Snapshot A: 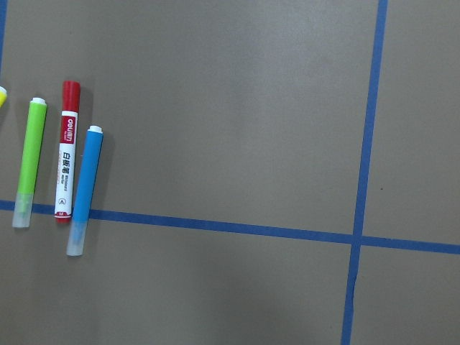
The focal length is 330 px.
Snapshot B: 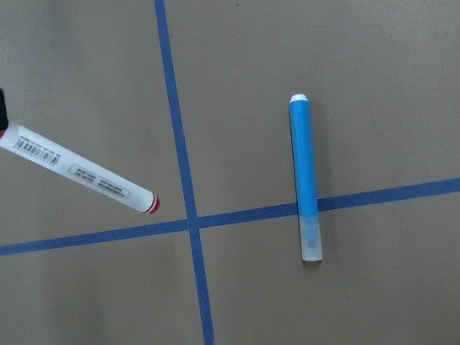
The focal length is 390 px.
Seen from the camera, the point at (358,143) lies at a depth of 12.3 inches.
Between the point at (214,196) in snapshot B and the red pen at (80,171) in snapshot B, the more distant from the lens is the point at (214,196) in snapshot B.
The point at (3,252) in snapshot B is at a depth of 16.3 inches.
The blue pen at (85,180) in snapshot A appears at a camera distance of 13.2 inches.
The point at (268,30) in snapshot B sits 13.3 inches from the camera.
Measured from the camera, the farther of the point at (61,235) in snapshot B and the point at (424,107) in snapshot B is the point at (61,235) in snapshot B.
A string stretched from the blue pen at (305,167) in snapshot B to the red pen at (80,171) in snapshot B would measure 6.7 inches.
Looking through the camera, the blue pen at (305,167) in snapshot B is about 12.3 inches away.
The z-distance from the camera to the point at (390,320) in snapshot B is 11.8 inches.
